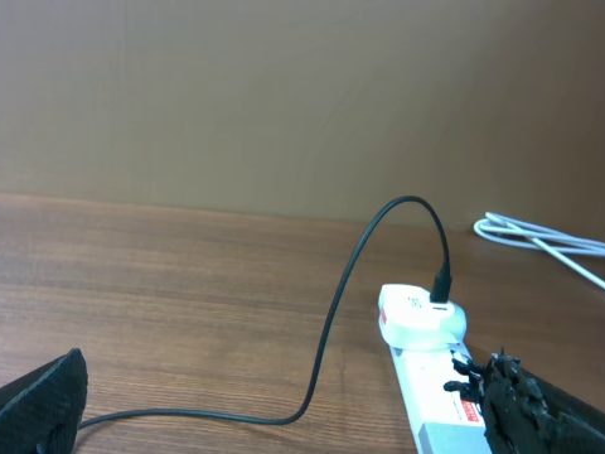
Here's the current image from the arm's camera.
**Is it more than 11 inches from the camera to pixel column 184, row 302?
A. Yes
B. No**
A

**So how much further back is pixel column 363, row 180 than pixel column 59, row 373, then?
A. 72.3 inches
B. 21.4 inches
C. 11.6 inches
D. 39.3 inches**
B

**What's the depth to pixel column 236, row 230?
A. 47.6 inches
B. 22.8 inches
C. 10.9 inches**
B

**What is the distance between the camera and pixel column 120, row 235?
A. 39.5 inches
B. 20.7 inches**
B

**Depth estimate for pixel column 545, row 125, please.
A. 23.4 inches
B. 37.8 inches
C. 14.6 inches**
A

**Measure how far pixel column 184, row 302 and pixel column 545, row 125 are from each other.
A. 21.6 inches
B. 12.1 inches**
A

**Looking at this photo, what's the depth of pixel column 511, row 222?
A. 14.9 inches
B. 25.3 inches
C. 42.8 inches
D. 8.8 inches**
B

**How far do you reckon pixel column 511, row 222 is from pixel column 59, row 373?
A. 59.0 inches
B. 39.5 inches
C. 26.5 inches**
C

